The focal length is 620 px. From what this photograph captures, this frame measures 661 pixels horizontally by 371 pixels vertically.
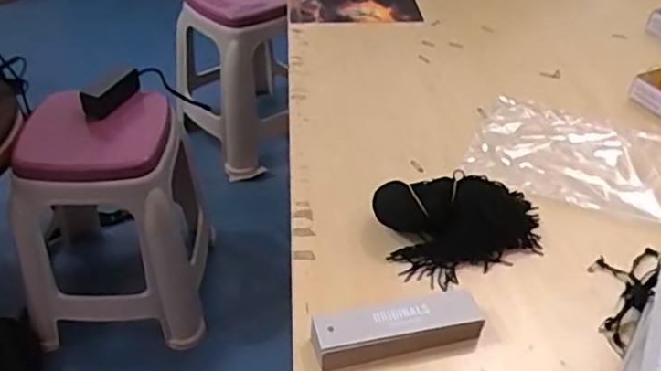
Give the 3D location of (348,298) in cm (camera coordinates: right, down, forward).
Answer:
(1.5, 9.3, 51.4)

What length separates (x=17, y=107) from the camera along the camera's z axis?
142.4 centimetres

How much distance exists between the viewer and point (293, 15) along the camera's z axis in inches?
35.48

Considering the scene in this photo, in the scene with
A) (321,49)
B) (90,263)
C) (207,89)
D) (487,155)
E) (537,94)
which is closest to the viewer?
(487,155)

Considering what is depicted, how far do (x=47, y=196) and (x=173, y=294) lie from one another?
1.094ft

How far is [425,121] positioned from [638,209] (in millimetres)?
230

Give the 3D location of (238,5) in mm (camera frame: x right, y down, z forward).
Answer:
(-269, -526, 1795)

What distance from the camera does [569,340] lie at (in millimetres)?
485

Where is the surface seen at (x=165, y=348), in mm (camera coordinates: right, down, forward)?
(-362, 358, 1350)

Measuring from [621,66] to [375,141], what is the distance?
1.163ft

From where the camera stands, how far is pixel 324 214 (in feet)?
1.91

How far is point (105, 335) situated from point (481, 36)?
99.6 centimetres

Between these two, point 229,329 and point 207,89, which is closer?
point 229,329

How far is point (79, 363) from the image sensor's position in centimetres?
130.6

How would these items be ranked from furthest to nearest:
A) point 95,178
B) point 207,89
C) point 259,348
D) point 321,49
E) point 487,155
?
point 207,89, point 259,348, point 95,178, point 321,49, point 487,155

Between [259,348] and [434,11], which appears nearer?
[434,11]

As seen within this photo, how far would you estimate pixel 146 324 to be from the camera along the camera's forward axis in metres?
1.35

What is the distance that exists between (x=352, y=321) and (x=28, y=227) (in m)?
0.95

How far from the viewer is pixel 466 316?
0.47m

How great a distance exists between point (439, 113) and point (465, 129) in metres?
0.04

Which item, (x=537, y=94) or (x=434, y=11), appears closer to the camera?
(x=537, y=94)

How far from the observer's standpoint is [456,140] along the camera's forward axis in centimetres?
67.6

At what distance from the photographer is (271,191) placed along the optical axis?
1729mm
